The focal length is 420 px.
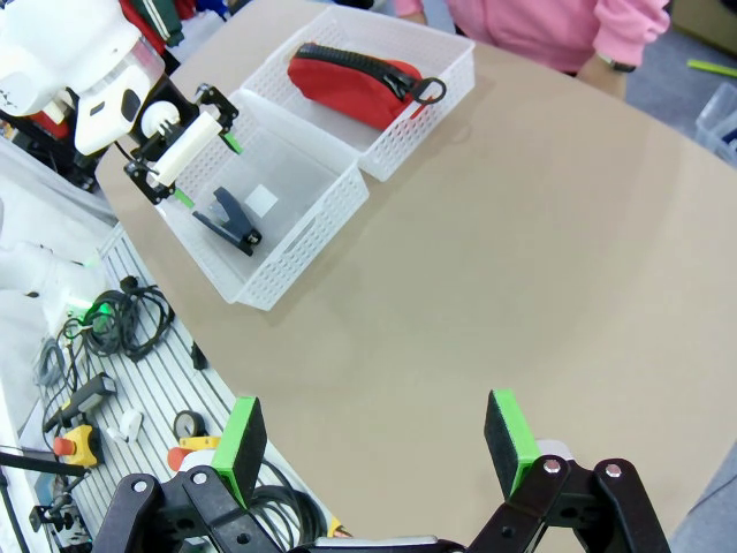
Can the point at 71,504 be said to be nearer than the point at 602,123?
No

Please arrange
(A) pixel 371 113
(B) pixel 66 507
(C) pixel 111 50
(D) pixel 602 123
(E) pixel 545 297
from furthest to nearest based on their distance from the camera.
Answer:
(B) pixel 66 507, (A) pixel 371 113, (D) pixel 602 123, (E) pixel 545 297, (C) pixel 111 50

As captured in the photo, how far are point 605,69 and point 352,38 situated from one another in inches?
15.99

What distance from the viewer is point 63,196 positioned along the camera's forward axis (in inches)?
66.35

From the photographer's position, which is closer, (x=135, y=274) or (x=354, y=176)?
(x=354, y=176)

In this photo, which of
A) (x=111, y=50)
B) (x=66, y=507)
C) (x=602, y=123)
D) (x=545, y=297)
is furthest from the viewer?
(x=66, y=507)

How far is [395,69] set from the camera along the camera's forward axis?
44.5cm

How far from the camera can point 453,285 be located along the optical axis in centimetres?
43.3

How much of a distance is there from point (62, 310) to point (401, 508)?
81.4cm

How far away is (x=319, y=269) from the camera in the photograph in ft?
1.631

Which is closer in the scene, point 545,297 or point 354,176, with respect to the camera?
point 545,297

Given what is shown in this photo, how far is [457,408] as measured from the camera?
1.274ft

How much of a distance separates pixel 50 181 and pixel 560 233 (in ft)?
7.362

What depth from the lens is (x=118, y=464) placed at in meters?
0.676

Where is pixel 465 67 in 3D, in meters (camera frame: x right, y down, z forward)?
(0.121, -0.270, 0.463)

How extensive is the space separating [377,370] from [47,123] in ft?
6.204

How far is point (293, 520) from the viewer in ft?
1.705

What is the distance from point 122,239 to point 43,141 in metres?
1.296

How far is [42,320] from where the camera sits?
162.6 centimetres

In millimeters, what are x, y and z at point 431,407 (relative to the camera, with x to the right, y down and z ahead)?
(62, 121, 398)

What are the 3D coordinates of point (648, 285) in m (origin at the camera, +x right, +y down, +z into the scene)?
(0.283, 0.001, 0.357)

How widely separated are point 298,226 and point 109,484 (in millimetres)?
690

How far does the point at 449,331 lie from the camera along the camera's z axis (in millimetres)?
418
